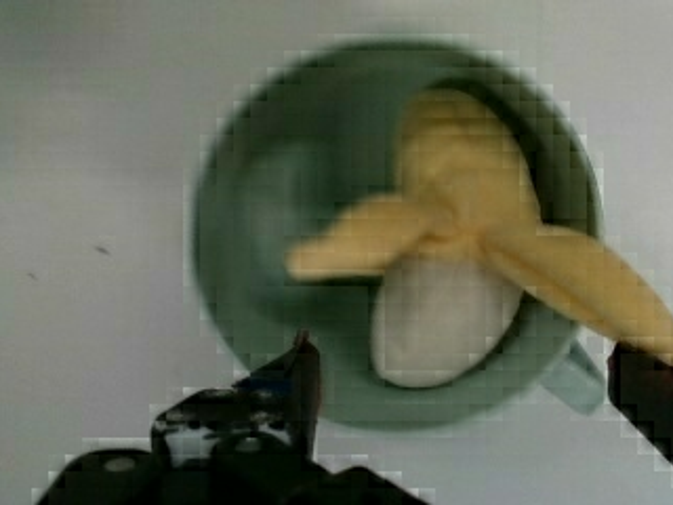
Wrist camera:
Checking: how far is point [663, 177] from my camera right now in m? -> roughly 0.264 metres
What is the distance between the camera and point [59, 169] in m? -> roughly 0.262 metres
Distance, point [501, 47] to point [9, 276] in m? -> roughly 0.218 metres
What's the length of the vector from point [179, 87] to point [72, 411] in m? -> roughly 0.135 metres
Distance of point [72, 411] from the lens in m? -> roughly 0.248 metres
What's the camera's distance to point [66, 196] in m? -> roughly 0.261 metres
If I'm looking through this camera, how far away is point [179, 87] in m? -> roughly 0.267 metres
Range to point [9, 276] in m? -> roughly 0.256 metres
